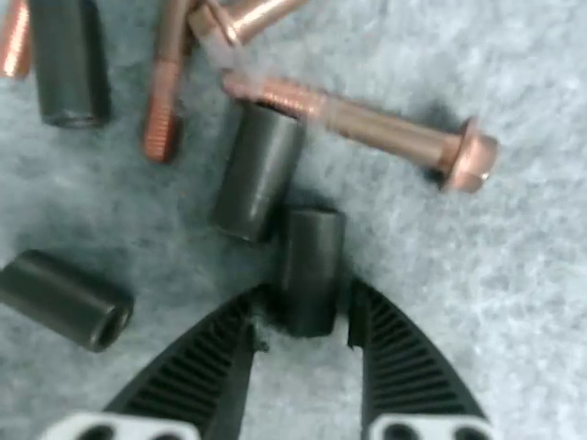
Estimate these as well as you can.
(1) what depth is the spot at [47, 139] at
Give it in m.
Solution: Roughly 0.13 m
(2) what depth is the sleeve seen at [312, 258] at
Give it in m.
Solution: Roughly 0.11 m
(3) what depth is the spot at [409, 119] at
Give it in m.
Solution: Roughly 0.11 m
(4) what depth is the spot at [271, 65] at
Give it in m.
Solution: Roughly 0.12 m
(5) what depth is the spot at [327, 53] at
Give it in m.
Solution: Roughly 0.12 m
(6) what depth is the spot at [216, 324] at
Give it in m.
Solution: Roughly 0.10 m
